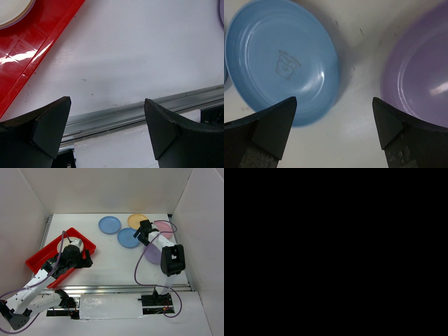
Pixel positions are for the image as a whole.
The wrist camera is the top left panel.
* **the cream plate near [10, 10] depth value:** 22.3 centimetres.
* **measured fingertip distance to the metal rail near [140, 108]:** 25.6 centimetres.
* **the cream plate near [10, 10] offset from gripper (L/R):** Left 16.1 centimetres.
